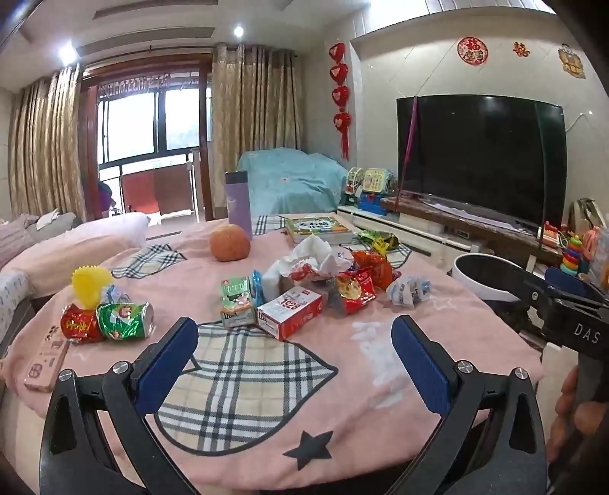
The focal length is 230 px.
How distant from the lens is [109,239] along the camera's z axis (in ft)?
3.64

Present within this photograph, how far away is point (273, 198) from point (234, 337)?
1.71 meters

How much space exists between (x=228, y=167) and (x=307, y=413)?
101.24 inches

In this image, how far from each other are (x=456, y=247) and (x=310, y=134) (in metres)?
2.20

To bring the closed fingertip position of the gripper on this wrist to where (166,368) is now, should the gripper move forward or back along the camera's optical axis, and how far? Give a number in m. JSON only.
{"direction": "back", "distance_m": 0.057}

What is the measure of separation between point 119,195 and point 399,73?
13.561 ft

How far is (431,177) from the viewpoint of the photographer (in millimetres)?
1335

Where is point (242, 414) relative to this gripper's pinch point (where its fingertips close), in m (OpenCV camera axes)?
(-0.049, 0.123, 0.053)

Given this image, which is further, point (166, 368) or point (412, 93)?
point (412, 93)

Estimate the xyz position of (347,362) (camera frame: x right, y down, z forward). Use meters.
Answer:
(0.062, 0.128, 0.242)

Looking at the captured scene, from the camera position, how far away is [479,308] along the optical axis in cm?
29.6

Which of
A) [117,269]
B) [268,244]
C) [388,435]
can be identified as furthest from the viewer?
[268,244]

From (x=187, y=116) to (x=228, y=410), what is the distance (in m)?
4.29

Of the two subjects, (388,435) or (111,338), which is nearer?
(388,435)

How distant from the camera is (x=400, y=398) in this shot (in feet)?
0.60

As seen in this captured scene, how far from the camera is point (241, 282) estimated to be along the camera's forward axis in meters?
0.36

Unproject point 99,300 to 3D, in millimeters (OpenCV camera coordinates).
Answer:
(-321, 84, 283)

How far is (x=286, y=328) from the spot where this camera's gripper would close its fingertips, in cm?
16.5

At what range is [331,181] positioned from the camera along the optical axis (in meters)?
1.94

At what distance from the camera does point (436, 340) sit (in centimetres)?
25.5

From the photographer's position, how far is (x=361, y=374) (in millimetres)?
223

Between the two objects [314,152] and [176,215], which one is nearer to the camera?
[314,152]

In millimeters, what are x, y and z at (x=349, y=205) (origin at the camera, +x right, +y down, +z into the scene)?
(492, -389, 1978)

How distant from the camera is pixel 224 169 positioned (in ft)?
7.86

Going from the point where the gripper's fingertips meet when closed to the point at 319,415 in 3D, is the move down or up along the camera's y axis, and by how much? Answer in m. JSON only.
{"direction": "down", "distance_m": 0.122}

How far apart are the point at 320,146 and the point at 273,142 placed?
1.848 feet

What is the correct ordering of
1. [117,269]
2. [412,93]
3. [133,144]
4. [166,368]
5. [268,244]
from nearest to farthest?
[166,368] → [117,269] → [268,244] → [412,93] → [133,144]
